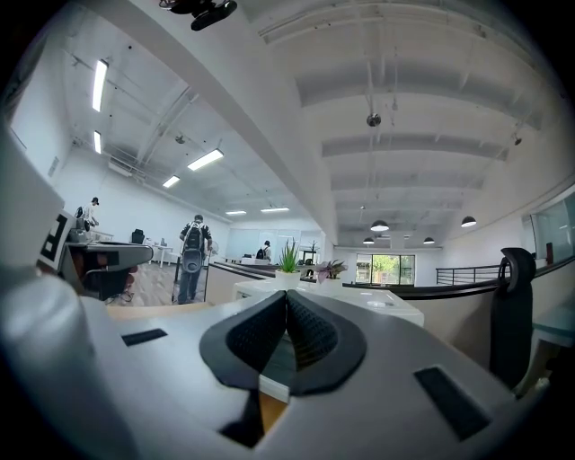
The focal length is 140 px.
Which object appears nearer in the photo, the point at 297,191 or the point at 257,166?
the point at 297,191

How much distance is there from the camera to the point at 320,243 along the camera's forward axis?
15.822 ft

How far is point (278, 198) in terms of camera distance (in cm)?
528.7

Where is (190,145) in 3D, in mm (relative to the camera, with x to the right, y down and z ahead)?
(-2585, -2136, 2824)

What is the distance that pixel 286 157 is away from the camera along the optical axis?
151.0cm

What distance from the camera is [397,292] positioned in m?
0.40

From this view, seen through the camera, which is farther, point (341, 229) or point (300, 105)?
point (341, 229)

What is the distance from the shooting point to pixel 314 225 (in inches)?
198.26

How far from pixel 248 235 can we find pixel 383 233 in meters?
5.65

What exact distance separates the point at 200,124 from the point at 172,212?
3.76 m

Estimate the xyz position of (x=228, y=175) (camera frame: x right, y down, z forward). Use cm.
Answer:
(-199.0, -169.0, 421.9)

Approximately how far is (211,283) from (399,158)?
13.850ft

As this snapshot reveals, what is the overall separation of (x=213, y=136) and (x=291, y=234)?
4.02 metres

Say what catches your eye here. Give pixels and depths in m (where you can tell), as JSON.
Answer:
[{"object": "oven", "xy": [383, 305], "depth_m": 0.225}, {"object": "black chair", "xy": [512, 305]}]

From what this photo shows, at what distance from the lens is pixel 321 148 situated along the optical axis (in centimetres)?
294.5

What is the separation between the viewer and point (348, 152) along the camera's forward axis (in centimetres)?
275.5

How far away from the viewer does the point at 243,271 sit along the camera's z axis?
0.70 metres

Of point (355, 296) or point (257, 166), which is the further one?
point (257, 166)
